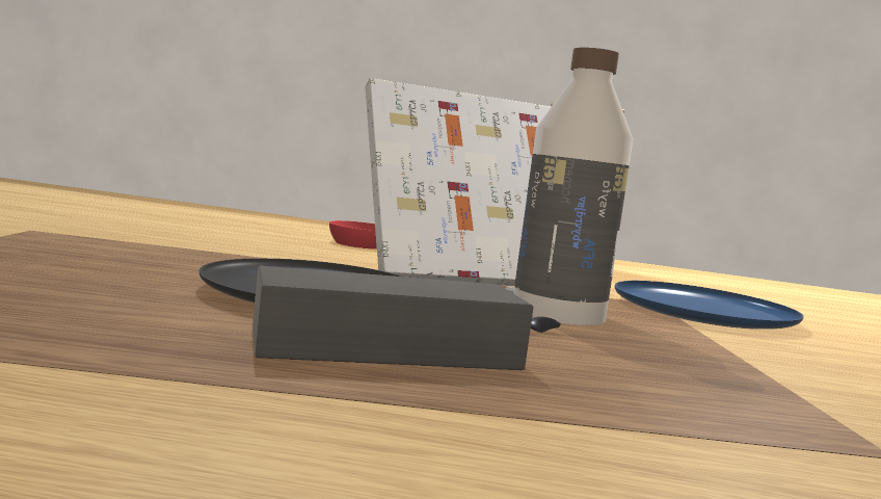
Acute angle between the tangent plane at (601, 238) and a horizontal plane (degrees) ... 90°
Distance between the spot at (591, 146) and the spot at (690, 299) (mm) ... 228 mm
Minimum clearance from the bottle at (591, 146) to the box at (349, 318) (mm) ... 90 mm
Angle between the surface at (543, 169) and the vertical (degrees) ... 0°
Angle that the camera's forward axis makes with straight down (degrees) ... 83°
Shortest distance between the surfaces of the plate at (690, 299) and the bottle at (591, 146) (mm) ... 47 mm
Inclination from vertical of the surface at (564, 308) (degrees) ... 0°
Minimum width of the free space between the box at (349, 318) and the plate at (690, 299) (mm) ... 191 mm
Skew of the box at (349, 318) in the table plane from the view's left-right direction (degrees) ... 15°
